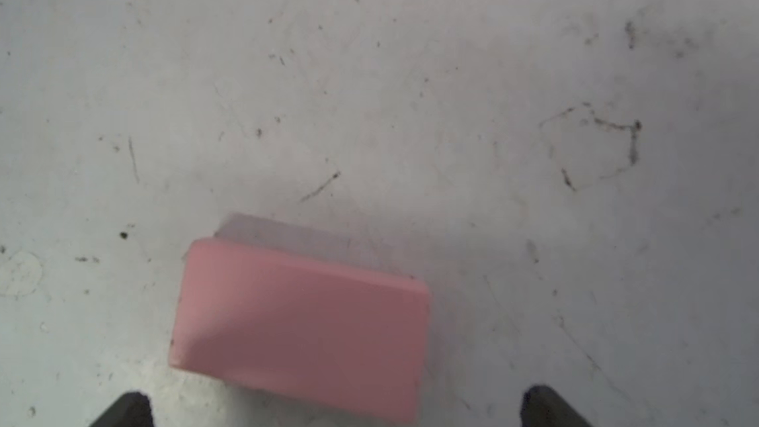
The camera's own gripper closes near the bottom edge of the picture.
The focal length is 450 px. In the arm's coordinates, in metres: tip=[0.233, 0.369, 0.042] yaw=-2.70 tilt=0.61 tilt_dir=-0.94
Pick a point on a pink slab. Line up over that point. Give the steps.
Pink slab: pixel (301, 328)
Spot straight below the gripper: (331, 396)
Gap right in the picture ≈ -0.007 m
Gap up in the picture ≈ 0.014 m
Picture right, in the arm's axes = (cos(yaw), sin(yaw)) = (cos(-2.70), sin(-2.70)) = (-0.904, -0.427)
Picture up, in the arm's axes = (-sin(yaw), cos(yaw)) = (0.427, -0.904)
Move = gap right · picture right + gap up · picture up = -0.007 · (-0.904, -0.427) + 0.014 · (0.427, -0.904) = (0.012, -0.010) m
Goal = tip + move = (0.233, 0.369) + (0.012, -0.010) = (0.245, 0.359) m
Length of the move = √(0.012² + (-0.010)²) = 0.016 m
Lined up already (within 0.02 m)? 0.016 < 0.02, so yes
